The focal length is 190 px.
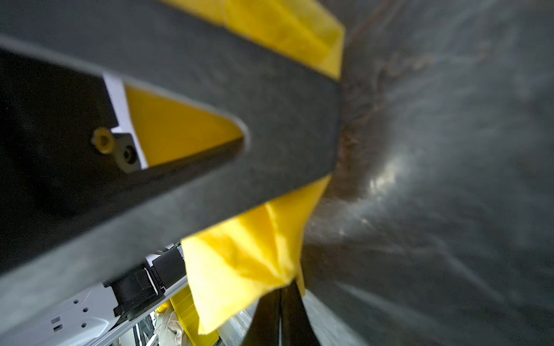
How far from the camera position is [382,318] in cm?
6.4

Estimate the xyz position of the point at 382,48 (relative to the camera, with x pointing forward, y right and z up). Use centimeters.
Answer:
(3.6, 1.9, 2.1)

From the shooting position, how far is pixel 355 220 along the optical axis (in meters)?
0.057

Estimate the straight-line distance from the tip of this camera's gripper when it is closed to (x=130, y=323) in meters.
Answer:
0.402

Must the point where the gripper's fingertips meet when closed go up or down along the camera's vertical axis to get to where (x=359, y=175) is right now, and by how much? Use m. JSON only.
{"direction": "up", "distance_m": 0.048}

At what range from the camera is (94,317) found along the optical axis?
11.09 inches

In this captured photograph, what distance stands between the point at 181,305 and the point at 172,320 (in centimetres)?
4.4

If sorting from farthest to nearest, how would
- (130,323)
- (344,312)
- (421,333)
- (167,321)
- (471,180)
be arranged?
(167,321)
(130,323)
(344,312)
(421,333)
(471,180)

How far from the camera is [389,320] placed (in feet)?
0.204

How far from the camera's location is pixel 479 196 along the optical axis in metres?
0.034

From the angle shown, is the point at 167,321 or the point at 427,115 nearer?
the point at 427,115

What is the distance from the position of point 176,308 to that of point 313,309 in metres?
0.806

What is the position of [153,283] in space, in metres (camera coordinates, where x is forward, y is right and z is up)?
(0.357, -0.234, -0.202)

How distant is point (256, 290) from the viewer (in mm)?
68

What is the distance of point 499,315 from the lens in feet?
0.128

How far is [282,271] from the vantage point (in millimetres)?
64

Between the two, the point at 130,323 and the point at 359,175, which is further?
the point at 130,323

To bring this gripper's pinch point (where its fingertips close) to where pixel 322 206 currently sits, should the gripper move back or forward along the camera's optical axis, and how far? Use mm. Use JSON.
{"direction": "back", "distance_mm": 30}

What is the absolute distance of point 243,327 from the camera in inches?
10.88

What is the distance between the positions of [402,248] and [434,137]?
28 mm

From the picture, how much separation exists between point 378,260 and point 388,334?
3.0 cm

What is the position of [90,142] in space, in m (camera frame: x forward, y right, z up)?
(0.052, -0.051, 0.006)

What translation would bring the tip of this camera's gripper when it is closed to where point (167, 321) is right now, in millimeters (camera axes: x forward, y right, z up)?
(594, -399, -463)

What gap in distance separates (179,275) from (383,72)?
46.6cm

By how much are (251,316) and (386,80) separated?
0.825ft

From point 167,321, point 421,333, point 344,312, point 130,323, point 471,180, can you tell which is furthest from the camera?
point 167,321

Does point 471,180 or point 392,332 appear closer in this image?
point 471,180
